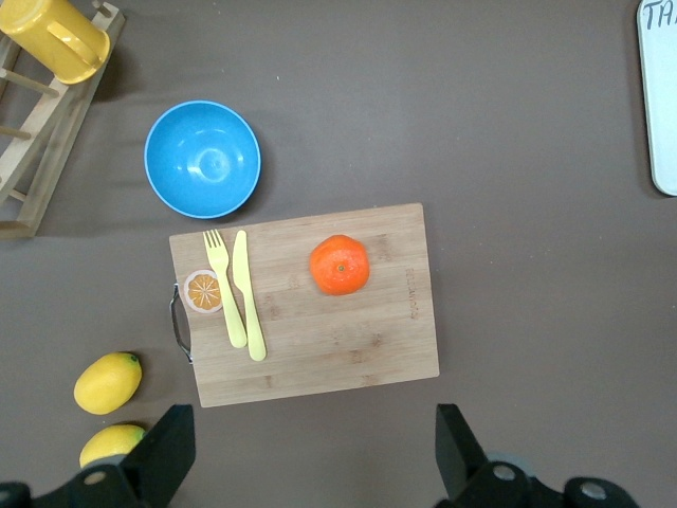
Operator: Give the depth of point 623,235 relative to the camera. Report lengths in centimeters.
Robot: Around 55.4 cm.
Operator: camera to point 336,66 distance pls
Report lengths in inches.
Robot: About 20.3 in from the camera.
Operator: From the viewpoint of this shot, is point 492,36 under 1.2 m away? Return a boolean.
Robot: true
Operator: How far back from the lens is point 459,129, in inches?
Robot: It's about 20.9 in away.
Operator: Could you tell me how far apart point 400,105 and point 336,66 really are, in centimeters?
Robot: Around 9.4 cm, point to point.
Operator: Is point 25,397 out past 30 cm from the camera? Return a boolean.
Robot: true
